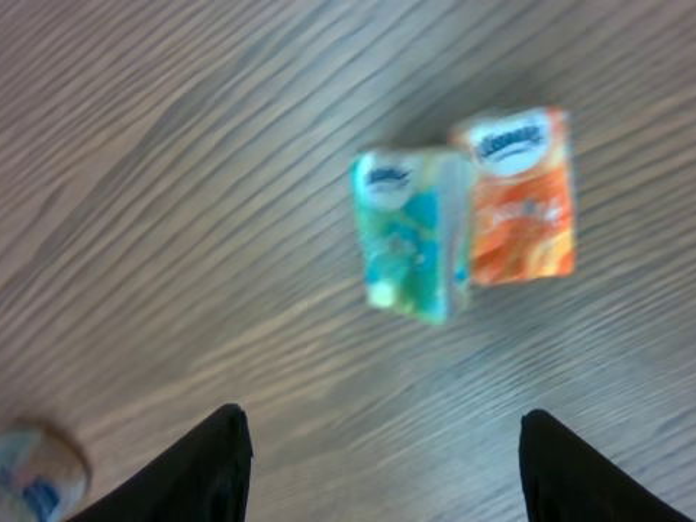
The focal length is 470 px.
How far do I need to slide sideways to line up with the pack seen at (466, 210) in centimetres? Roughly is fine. right by 3cm
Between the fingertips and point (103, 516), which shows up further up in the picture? the fingertips
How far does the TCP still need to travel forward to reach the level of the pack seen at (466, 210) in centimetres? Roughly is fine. about 12cm
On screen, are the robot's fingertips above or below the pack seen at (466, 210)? below
